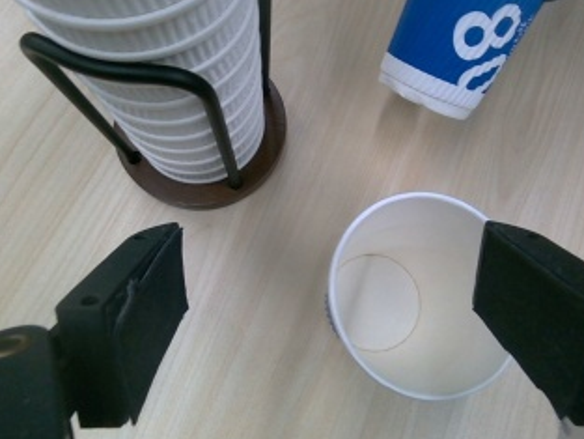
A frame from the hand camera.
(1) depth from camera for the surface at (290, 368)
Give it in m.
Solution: 0.232 metres
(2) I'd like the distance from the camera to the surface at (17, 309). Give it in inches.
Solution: 9.1 inches
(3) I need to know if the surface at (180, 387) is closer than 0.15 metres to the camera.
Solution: No
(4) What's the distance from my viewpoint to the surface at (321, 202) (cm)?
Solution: 25.7 centimetres
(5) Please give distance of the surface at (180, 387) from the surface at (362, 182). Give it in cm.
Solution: 16.5 centimetres
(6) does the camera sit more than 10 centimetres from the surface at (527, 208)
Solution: Yes
